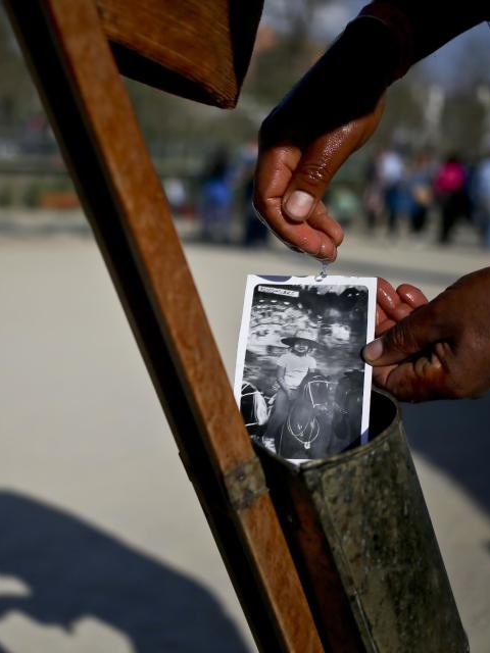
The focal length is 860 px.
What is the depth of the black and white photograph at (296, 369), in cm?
120.2
